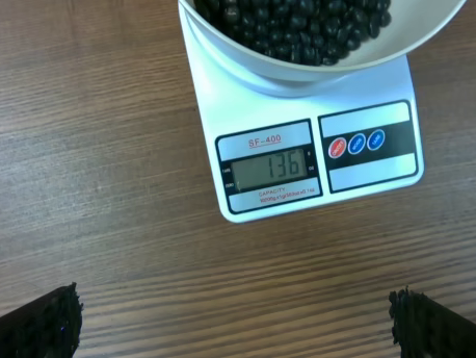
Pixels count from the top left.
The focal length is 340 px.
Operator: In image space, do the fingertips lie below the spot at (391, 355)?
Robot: No.
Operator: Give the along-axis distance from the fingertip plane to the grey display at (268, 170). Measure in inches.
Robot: 5.8 in more.
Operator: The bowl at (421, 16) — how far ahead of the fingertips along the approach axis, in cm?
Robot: Estimated 13.2 cm.
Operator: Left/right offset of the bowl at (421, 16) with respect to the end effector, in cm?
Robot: Just about 9.6 cm to the right.
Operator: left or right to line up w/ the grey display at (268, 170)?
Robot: Easy: right.
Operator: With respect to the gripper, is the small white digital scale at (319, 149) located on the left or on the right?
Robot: For the small white digital scale at (319, 149), it's right.
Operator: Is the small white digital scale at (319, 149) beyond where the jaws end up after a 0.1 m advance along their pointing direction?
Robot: yes
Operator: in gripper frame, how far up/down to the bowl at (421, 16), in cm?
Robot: The gripper's vertical error to the bowl at (421, 16), expressed in its own frame, is 7.6 cm up.
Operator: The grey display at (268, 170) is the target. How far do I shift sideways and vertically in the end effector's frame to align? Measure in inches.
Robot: The sideways and vertical offset from the gripper's axis to the grey display at (268, 170) is 0.7 in to the right and 0.8 in down.
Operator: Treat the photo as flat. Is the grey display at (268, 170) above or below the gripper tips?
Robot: In the photo, the grey display at (268, 170) is above the gripper tips.
